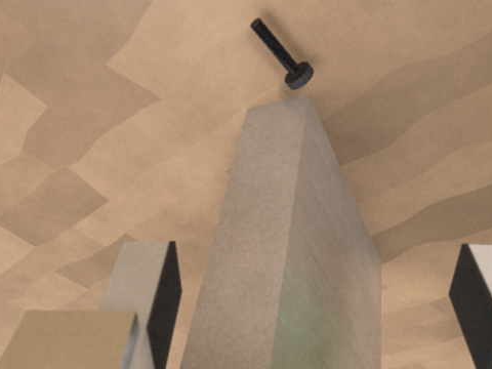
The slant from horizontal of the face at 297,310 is 90°.
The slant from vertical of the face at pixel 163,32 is 90°.
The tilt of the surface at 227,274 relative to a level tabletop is 90°.
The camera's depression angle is 40°.
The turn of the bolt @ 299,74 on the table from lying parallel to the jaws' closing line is 52°.
